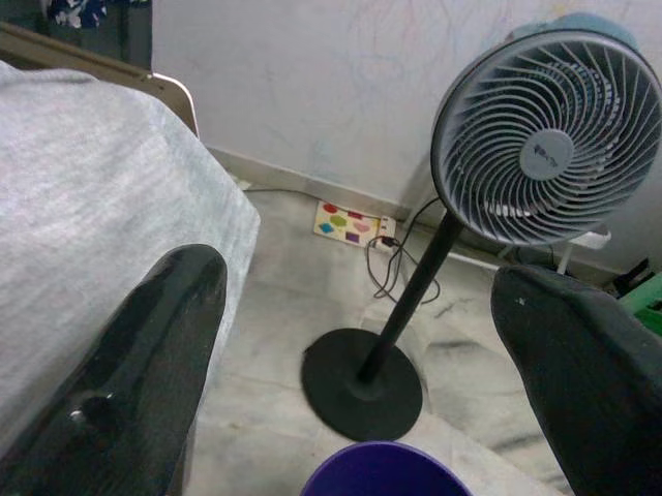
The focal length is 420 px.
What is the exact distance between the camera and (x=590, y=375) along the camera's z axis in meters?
0.069

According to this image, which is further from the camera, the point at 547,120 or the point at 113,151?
the point at 547,120

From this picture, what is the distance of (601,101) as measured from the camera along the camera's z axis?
1.544 ft

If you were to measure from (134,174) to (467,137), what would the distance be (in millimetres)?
426

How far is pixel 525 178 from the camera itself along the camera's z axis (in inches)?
20.39

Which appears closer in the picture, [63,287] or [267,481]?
[63,287]

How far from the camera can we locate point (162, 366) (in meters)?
0.066

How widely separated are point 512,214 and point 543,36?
0.680 feet

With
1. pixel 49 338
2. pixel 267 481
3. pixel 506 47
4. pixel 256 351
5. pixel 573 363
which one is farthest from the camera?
pixel 256 351

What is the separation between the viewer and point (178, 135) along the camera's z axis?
0.236m

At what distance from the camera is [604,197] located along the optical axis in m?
0.524

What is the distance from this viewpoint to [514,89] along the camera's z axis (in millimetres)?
476

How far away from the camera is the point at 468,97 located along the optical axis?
0.482 m

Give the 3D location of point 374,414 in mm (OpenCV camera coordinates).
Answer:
(92, 357, 922)

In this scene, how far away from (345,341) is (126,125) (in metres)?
0.899

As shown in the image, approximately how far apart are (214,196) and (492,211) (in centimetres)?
41.0

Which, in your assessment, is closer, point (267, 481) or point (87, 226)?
point (87, 226)

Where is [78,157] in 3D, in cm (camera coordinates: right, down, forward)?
(-10.1, -3.8, 16.7)

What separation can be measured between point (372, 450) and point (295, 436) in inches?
12.86

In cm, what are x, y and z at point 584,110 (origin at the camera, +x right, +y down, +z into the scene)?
(28.7, -16.2, 47.4)

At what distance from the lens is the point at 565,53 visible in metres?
0.451

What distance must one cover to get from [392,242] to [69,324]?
51.20 inches

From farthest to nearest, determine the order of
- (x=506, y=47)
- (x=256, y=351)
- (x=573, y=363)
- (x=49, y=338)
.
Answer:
(x=256, y=351) → (x=506, y=47) → (x=49, y=338) → (x=573, y=363)
